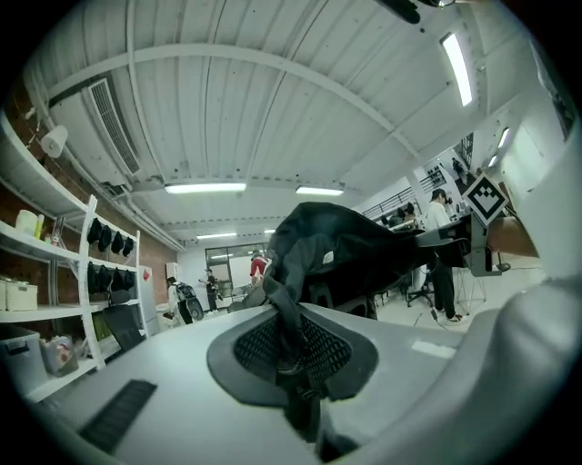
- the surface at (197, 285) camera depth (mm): 4137
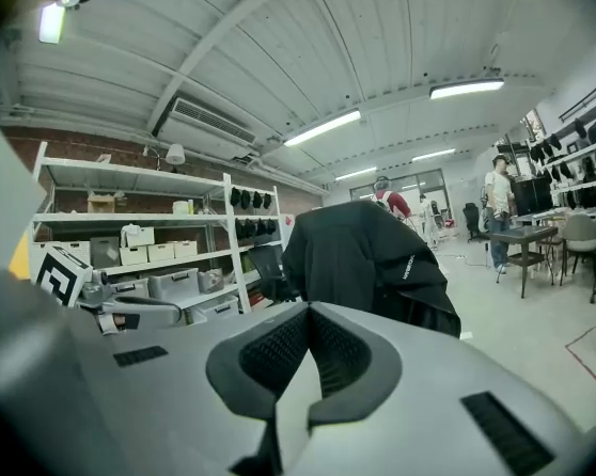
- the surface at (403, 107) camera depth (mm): 1893
